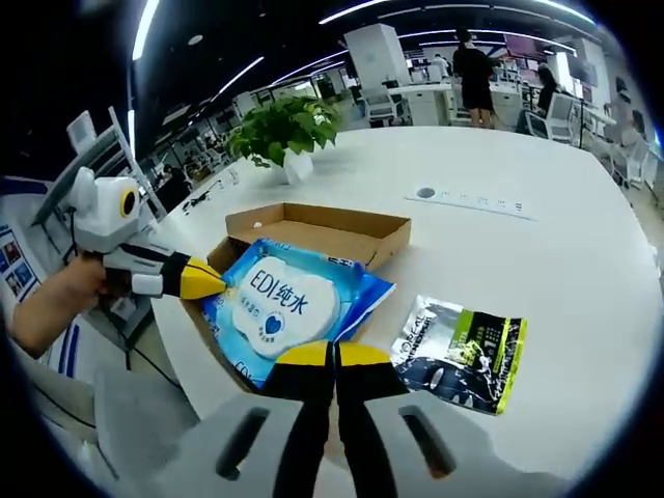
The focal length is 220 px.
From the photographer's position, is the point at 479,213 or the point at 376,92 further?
the point at 376,92

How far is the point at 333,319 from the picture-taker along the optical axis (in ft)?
0.430

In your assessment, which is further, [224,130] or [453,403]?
[224,130]

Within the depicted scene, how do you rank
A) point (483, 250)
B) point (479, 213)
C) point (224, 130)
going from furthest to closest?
1. point (224, 130)
2. point (479, 213)
3. point (483, 250)

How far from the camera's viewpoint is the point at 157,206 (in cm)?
162.7

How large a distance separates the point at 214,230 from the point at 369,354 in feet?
2.402

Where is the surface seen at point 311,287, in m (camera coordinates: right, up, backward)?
(-0.015, -0.030, -0.152)

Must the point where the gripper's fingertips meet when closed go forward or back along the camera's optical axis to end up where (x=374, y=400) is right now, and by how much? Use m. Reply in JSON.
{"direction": "back", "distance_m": 0.071}

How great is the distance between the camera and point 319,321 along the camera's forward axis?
0.436ft

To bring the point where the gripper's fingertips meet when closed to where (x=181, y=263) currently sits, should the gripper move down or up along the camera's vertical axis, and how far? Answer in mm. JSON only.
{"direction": "up", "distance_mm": 38}

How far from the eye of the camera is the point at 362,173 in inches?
23.97

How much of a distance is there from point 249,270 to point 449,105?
3.398 meters

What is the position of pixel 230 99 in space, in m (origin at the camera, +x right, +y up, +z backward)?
(-3.102, 4.462, -5.031)

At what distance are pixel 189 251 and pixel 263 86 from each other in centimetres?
661.4

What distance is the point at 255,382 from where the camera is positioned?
0.119 meters

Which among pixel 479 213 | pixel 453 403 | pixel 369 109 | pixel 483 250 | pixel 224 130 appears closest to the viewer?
pixel 453 403

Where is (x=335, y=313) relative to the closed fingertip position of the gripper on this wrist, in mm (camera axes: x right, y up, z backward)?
(-9, 12, -5)

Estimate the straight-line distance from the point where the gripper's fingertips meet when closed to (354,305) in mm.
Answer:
19

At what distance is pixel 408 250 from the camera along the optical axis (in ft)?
1.123

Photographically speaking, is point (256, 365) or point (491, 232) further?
point (491, 232)

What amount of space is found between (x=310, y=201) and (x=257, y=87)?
6650mm

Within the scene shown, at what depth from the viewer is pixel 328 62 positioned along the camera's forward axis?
4476 mm

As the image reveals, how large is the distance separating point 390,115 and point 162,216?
3190mm

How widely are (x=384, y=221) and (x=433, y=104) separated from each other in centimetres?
291.5

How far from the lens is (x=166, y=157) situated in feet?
15.355

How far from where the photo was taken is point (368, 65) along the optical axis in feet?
12.919

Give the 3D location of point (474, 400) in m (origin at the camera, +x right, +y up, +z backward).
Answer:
(0.149, -0.163, -0.148)
